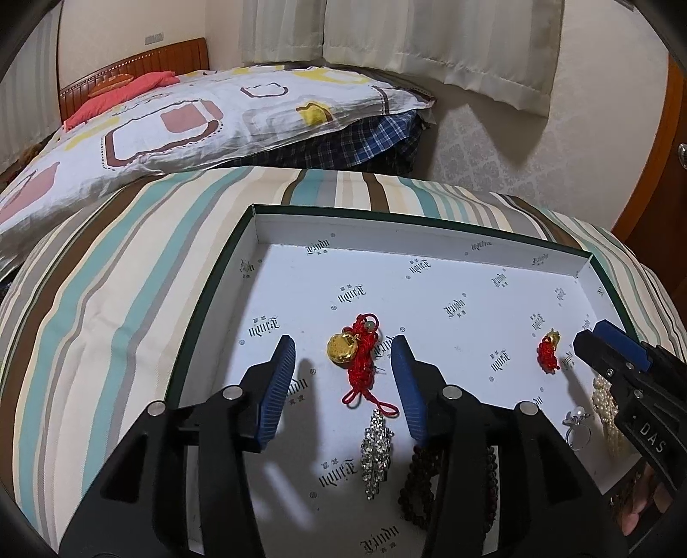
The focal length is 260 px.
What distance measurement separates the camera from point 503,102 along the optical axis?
498mm

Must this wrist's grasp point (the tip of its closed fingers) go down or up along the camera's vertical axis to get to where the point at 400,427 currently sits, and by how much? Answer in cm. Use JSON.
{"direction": "down", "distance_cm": 4.2}

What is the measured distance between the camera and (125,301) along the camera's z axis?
0.483 feet

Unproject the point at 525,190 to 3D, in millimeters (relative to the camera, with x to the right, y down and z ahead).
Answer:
(578, -275, 663)

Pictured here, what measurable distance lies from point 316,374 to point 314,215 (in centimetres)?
10.6

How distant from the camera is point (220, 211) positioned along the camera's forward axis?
22.3 centimetres

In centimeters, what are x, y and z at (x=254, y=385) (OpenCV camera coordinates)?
(-3.0, 3.7, 8.1)

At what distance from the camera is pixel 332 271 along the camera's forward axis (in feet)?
0.60

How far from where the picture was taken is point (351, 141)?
63.2 centimetres

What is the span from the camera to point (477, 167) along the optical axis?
0.75m

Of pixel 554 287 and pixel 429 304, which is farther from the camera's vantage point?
pixel 554 287

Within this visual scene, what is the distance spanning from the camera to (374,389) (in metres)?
0.13

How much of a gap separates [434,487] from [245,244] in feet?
0.61

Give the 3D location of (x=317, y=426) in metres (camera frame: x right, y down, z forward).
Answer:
(-0.013, 0.074, 0.115)

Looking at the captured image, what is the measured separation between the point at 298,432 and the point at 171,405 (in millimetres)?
61

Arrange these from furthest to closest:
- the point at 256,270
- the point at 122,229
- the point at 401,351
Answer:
the point at 122,229 → the point at 256,270 → the point at 401,351

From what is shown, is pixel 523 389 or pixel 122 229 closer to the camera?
pixel 523 389

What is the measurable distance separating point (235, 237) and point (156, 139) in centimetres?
40.8

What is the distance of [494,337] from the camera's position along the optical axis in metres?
0.16

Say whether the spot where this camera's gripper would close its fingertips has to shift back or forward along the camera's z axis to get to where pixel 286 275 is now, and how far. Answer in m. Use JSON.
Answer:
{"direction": "forward", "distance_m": 0.048}

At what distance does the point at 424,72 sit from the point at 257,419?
887mm

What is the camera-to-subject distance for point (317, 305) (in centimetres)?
16.4

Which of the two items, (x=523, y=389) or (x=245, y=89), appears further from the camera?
(x=245, y=89)

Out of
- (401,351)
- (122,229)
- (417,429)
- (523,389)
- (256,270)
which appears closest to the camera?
(417,429)

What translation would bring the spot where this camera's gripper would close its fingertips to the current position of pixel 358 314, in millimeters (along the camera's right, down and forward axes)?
(9, -11, 32)

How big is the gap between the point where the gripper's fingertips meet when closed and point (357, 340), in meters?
0.01

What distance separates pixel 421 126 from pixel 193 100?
0.72 meters
